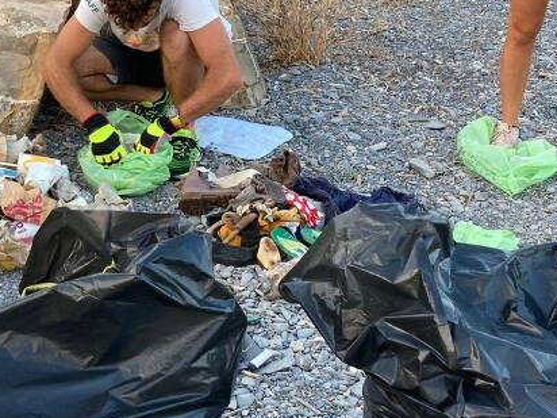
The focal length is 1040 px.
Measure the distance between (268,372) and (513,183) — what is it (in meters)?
1.51

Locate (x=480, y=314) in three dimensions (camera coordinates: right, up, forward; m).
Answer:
(0.43, -0.22, 2.27)

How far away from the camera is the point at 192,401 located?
2080 mm

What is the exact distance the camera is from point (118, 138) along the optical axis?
413cm

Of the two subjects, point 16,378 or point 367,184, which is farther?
point 367,184

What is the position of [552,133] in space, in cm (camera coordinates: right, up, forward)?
(117, 33, 456)

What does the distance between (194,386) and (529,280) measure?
87cm

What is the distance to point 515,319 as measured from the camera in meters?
2.29

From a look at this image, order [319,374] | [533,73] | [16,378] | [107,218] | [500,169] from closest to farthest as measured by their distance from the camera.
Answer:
[16,378] → [107,218] → [319,374] → [500,169] → [533,73]

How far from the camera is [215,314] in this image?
208 cm

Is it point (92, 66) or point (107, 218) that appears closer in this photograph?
point (107, 218)

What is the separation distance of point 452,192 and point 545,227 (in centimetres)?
41

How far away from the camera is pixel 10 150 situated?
4.15 m

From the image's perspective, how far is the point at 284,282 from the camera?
2241 millimetres

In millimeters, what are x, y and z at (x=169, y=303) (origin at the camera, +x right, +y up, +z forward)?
(-215, -185, 2054)

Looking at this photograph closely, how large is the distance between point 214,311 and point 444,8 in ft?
14.6

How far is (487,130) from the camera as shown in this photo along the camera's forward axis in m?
4.38

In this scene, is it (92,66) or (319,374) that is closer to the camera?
(319,374)

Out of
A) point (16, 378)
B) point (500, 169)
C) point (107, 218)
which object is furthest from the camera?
point (500, 169)

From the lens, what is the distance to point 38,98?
14.4ft

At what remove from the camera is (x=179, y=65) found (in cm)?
434

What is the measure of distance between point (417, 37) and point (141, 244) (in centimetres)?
362

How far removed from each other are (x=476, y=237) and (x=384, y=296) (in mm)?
1600
